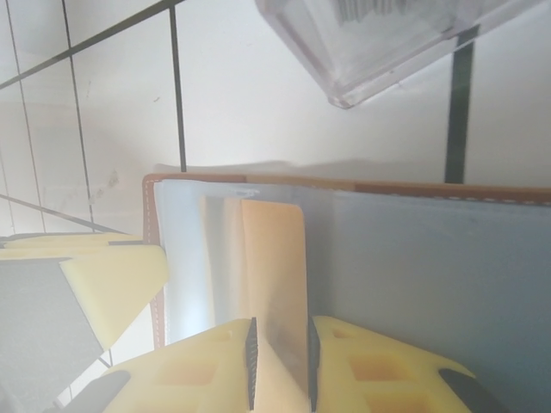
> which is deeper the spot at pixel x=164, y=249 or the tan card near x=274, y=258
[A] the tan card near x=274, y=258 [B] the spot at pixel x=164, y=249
[B] the spot at pixel x=164, y=249
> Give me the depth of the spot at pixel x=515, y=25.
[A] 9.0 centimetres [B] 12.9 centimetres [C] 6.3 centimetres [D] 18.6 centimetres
[C] 6.3 centimetres
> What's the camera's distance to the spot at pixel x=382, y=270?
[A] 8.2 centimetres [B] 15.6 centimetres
[A] 8.2 centimetres
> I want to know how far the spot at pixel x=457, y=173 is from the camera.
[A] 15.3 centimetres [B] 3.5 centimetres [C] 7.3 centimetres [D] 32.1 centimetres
[C] 7.3 centimetres
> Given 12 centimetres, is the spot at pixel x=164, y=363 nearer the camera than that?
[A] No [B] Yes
[B] Yes
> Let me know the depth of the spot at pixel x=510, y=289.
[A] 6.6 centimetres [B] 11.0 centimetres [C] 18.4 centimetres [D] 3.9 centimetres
[A] 6.6 centimetres
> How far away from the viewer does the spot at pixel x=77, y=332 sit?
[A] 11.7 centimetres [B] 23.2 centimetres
[A] 11.7 centimetres
